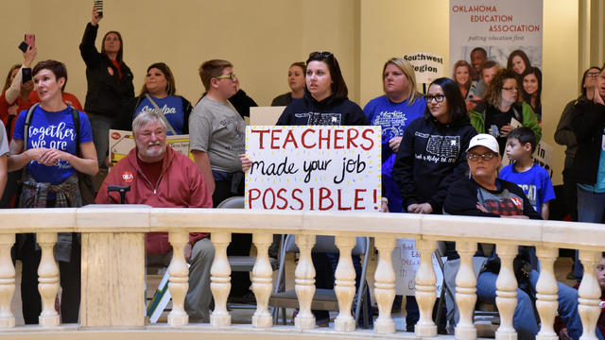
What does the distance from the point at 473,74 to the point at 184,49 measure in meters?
3.72

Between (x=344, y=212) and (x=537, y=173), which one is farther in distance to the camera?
(x=537, y=173)

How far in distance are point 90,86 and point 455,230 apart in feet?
28.5

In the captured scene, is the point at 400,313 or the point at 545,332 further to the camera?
the point at 400,313

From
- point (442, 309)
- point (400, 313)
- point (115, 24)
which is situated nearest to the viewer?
point (442, 309)

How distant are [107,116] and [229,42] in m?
3.81

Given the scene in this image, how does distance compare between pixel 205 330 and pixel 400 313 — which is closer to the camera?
pixel 205 330

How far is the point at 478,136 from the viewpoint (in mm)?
9666

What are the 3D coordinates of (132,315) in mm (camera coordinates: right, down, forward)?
(-854, 735, 8223)

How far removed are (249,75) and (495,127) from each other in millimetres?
4373

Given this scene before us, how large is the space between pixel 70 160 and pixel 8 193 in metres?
1.10

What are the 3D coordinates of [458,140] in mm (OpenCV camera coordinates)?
(974, -186, 10230)

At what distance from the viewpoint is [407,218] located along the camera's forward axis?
8005 millimetres

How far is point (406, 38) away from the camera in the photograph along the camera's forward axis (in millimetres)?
18601

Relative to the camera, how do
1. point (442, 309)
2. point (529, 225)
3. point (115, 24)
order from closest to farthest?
point (529, 225)
point (442, 309)
point (115, 24)

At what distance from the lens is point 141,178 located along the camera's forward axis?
1007cm

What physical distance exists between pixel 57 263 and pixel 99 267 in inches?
36.9

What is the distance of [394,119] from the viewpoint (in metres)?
11.3

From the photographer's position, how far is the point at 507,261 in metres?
7.80

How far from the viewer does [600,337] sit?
8.16 metres

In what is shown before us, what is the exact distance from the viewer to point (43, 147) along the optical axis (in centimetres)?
1011

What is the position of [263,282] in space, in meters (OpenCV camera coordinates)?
(-0.20, 0.57, 8.22)

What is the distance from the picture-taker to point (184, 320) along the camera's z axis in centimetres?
831
